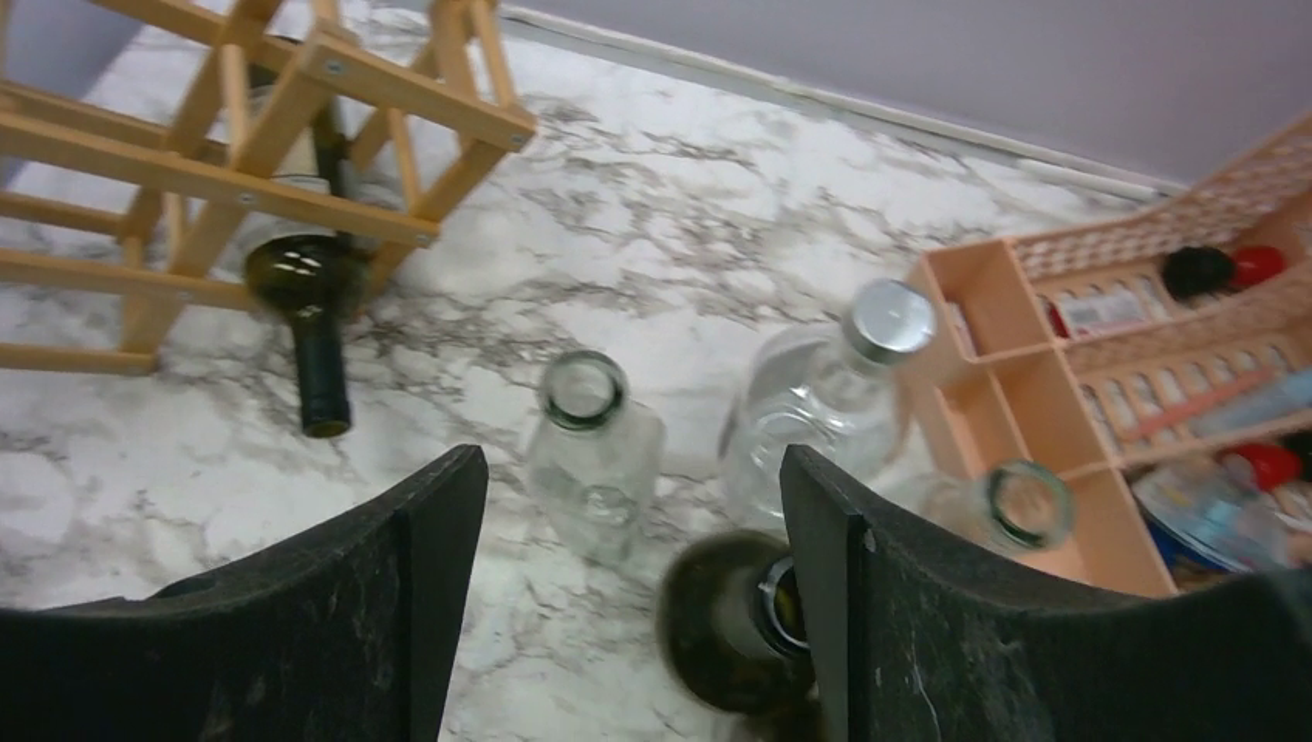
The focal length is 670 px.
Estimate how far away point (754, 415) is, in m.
0.361
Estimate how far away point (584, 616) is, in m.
0.438
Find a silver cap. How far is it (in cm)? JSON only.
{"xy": [890, 313], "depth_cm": 26.5}
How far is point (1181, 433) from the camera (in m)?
0.498
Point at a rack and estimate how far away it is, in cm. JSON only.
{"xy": [61, 132], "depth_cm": 30.3}
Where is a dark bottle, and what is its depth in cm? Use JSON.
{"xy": [307, 266], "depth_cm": 41.8}
